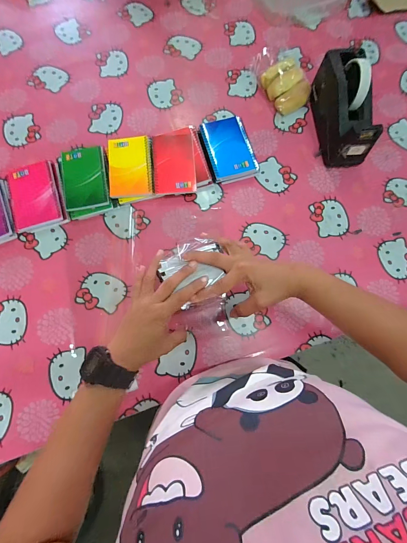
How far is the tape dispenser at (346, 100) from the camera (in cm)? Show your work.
Opposite edges: (334, 49), (355, 166)
True size ≈ 23.6 cm
Size in pixels = √((355 - 334)² + (166 - 49)²) = 119 px
Focal length ≈ 260 px
Depth = focal length · true size / size in pixels = 260 · 23.6 / 119 = 51.6 cm
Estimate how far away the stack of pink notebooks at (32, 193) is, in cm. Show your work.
Opposite edges: (27, 165), (41, 228)
True size ≈ 12.6 cm
Size in pixels = √((41 - 27)² + (228 - 165)²) = 65 px
Depth = focal length · true size / size in pixels = 260 · 12.6 / 65 = 50.4 cm
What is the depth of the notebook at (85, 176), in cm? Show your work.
Opposite edges: (79, 148), (88, 209)
True size ≈ 12.3 cm
Size in pixels = √((88 - 79)² + (209 - 148)²) = 62 px
Depth = focal length · true size / size in pixels = 260 · 12.3 / 62 = 51.6 cm
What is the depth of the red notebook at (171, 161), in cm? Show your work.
Opposite edges: (172, 131), (177, 194)
True size ≈ 12.7 cm
Size in pixels = √((177 - 172)² + (194 - 131)²) = 63 px
Depth = focal length · true size / size in pixels = 260 · 12.7 / 63 = 52.4 cm
